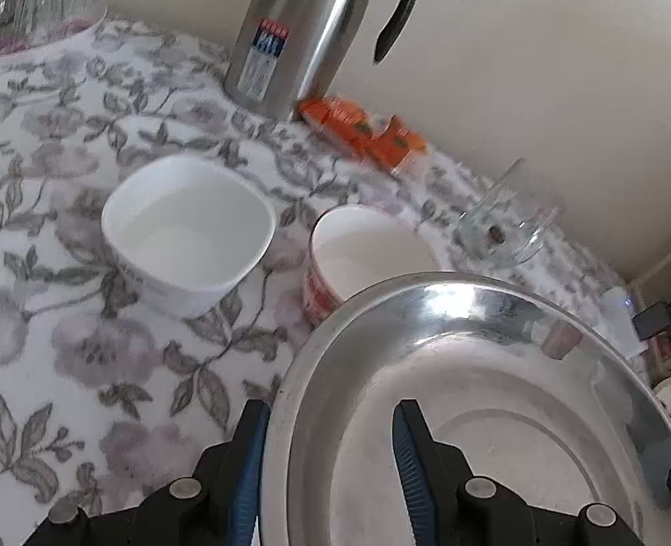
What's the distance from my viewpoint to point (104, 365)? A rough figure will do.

9 in.

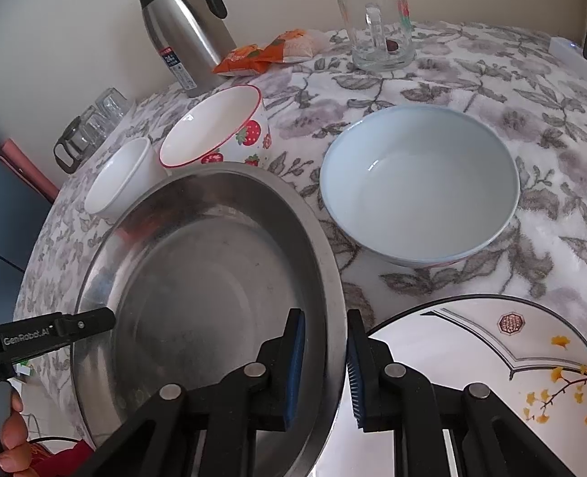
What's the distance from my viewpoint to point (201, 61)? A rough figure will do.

15 in.

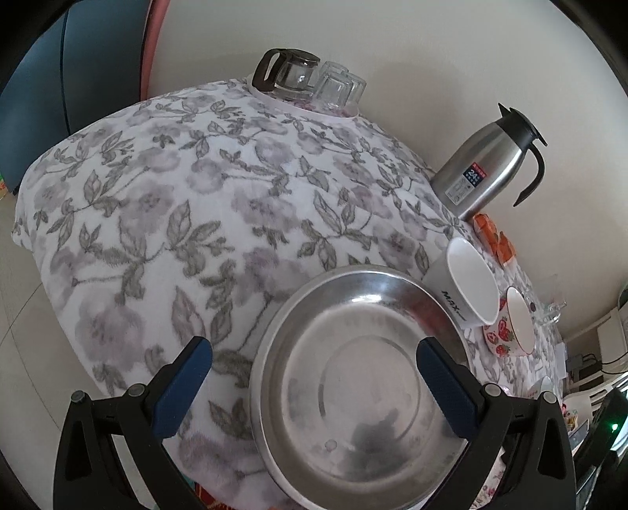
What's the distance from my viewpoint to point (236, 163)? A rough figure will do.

11 in.

